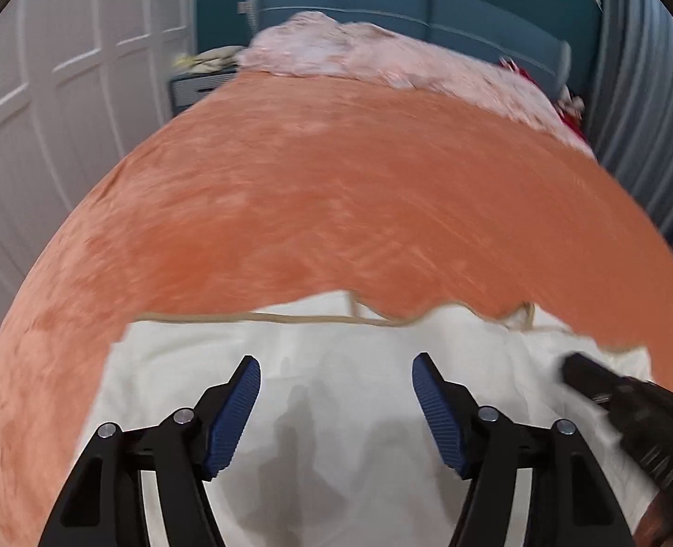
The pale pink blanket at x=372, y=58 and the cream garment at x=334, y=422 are 1203 mm apart.
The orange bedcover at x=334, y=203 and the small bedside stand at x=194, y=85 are 1478 mm apart.
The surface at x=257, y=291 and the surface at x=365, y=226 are 145 mm apart.
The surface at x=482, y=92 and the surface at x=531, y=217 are 932 mm apart.
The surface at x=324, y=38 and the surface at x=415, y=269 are 1147 mm apart.
